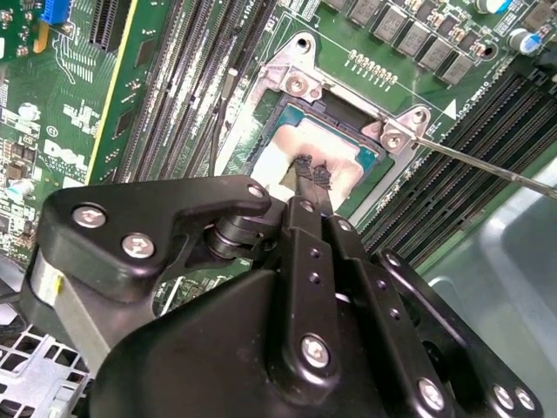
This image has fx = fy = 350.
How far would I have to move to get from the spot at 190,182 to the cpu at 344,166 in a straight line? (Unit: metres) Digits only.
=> 0.075
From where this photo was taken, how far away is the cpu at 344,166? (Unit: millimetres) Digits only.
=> 150
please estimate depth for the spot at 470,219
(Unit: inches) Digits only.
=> 6.6
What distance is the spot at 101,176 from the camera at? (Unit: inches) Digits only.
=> 5.7
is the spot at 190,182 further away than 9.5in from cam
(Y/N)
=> N
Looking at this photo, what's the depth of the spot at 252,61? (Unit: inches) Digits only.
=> 5.3
